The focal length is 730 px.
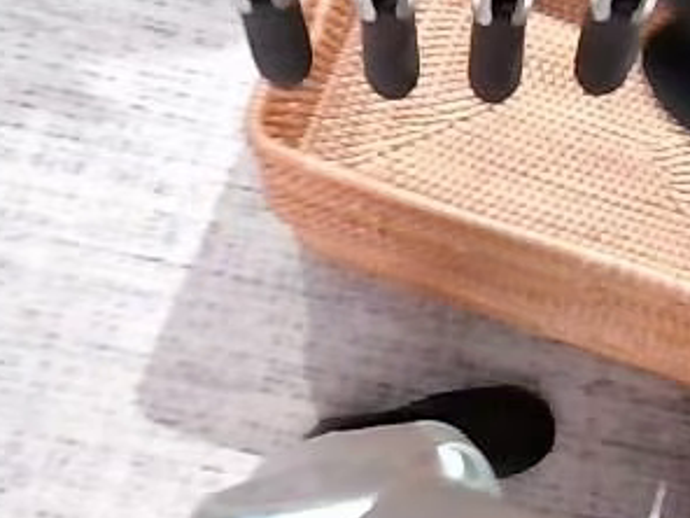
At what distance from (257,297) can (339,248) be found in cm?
10.4

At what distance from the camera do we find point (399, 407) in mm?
546

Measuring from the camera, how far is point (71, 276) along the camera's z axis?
57.3 cm

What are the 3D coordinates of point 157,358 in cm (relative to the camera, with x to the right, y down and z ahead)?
(-13.1, 7.2, 54.9)

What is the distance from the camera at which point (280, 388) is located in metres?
0.545

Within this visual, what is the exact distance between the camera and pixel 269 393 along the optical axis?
54.3 cm

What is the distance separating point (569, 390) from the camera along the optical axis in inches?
21.92

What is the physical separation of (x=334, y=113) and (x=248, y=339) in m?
0.177

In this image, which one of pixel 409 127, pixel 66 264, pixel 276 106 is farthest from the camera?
pixel 66 264

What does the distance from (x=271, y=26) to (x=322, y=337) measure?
0.417m

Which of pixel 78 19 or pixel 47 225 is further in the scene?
pixel 78 19

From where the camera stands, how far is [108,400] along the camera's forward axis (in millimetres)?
536

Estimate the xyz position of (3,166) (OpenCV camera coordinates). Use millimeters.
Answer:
(-250, -67, 609)

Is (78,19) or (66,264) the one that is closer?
(66,264)

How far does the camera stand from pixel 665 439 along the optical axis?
1.778 ft

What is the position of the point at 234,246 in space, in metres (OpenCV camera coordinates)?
(-0.082, -0.009, 0.588)

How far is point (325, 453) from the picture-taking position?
38.1cm

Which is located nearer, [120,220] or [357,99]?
[357,99]

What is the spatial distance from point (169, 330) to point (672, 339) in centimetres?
35.4

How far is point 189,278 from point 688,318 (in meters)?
0.359

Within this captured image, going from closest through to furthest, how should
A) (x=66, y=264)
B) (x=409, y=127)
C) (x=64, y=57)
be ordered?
(x=409, y=127) < (x=66, y=264) < (x=64, y=57)

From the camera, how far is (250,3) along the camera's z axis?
0.502 ft

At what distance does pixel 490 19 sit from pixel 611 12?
0.100 ft
